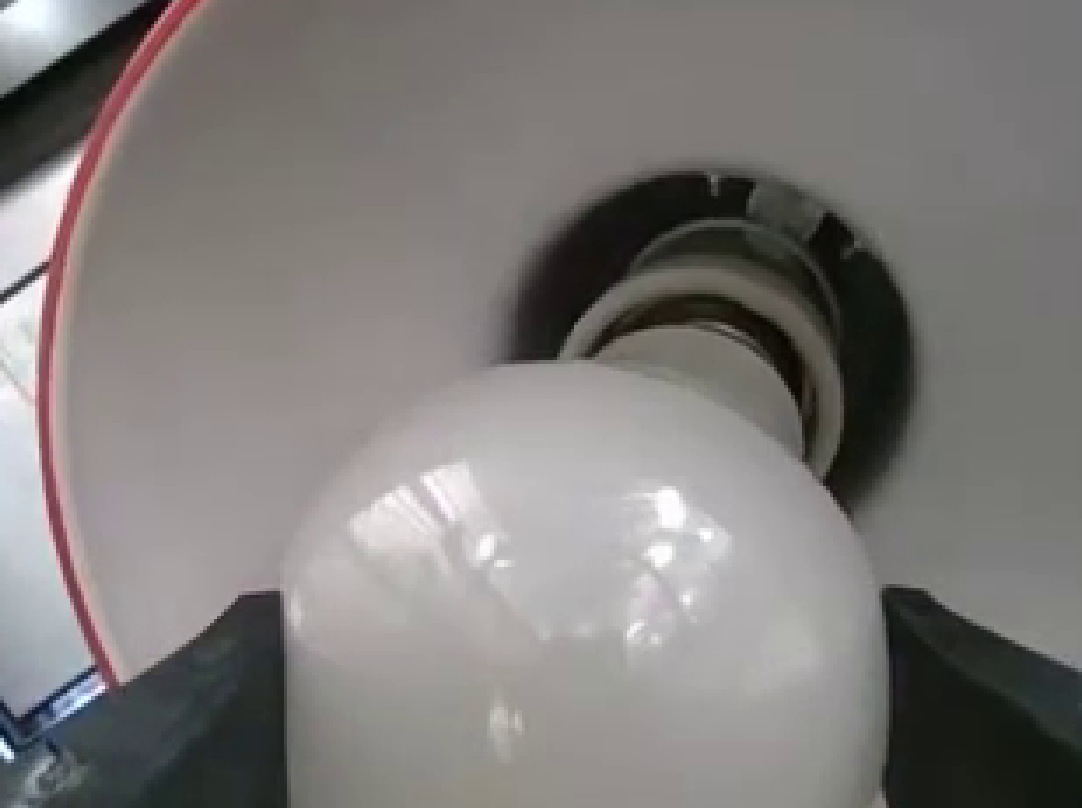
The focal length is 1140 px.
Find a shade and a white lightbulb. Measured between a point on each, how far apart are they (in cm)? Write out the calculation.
Shade: pixel (390, 201), depth ≈ 14.5 cm
White lightbulb: pixel (579, 732), depth ≈ 9.0 cm
Offset in the image plane ≈ 5.8 cm
Depth offset = 14.5 - 9.0 = 5.5 cm
Total distance = √(offset in the image plane² + depth offset²) = √(5.8² + 5.5²) = 8.0 cm
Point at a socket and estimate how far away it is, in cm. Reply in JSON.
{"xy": [733, 288], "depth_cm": 14.1}
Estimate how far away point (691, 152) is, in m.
0.14
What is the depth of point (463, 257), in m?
0.15
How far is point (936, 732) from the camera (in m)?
0.09
